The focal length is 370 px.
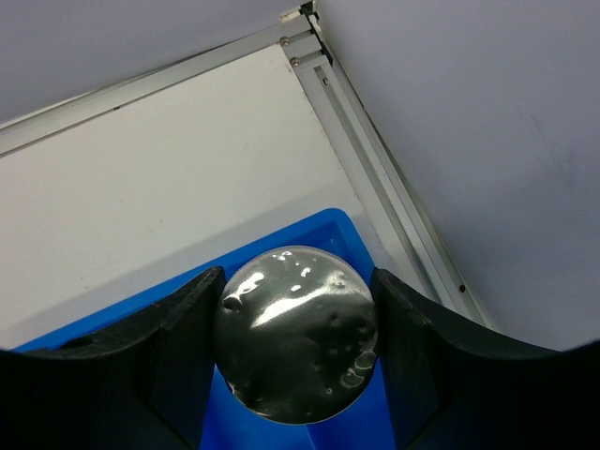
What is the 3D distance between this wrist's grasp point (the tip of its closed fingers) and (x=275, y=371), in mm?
44

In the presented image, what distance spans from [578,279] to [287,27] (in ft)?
1.219

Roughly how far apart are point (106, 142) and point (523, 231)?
0.385 meters

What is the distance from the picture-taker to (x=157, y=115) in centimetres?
38.4

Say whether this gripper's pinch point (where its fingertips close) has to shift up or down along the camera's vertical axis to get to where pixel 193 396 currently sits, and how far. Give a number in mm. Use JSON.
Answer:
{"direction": "down", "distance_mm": 29}

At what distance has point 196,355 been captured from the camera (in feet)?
0.357

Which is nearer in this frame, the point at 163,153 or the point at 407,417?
the point at 407,417

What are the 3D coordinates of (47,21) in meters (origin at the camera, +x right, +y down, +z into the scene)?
(-0.212, -0.172, 0.310)

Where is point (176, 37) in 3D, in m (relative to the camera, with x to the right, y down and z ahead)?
(-0.126, -0.195, 0.383)

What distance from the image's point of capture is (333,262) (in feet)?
0.400

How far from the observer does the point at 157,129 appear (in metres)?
0.380

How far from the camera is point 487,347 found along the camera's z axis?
0.069 m

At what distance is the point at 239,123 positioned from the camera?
38.0 cm

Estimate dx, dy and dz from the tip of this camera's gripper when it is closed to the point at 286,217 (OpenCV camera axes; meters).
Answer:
(-0.010, -0.026, 0.208)

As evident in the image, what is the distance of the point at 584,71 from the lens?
16.3cm

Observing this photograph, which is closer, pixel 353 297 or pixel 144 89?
pixel 353 297

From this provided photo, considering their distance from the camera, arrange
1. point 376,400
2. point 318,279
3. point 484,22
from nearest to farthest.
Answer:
1. point 318,279
2. point 484,22
3. point 376,400

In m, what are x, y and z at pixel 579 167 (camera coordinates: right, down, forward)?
(0.145, -0.029, 0.187)

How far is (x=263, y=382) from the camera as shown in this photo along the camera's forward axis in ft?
0.375

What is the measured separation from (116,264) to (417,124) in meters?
0.308

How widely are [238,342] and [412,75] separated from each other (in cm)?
26.6

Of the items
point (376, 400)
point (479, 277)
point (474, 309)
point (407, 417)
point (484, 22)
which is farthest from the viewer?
point (474, 309)

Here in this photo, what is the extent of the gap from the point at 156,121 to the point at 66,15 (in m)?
0.113

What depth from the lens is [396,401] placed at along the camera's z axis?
4.28 inches

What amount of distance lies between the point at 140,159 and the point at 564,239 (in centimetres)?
36.3

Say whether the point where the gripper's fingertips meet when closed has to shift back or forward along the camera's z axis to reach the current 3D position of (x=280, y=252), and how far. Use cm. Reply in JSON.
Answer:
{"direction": "back", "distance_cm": 2.5}

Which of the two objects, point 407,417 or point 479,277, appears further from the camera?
point 479,277
